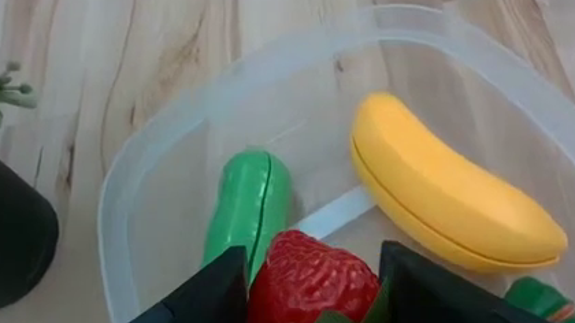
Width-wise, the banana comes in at three centimetres.
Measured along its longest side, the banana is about eight centimetres.
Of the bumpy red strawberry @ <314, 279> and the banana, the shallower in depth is the bumpy red strawberry.
